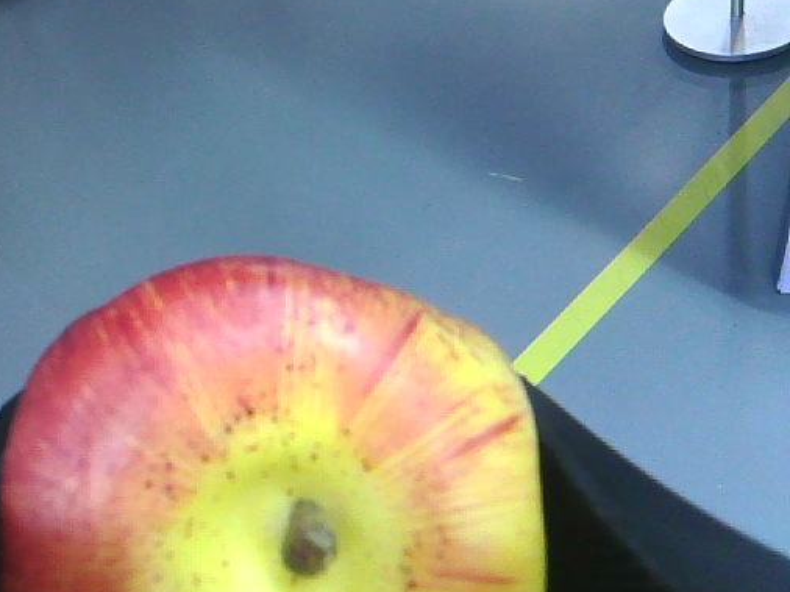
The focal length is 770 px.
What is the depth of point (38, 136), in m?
2.28
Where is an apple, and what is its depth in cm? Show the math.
Pixel: (264, 444)
Edge pixels: (8, 444), (536, 444)
Apparent size = 536 − 8 = 528 px
Physical size ≈ 6.1 cm
Distance = focal length × physical size / apparent size = 770 × 6.1 / 528 = 8.9 cm
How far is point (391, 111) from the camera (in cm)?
185.2
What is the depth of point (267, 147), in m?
1.91
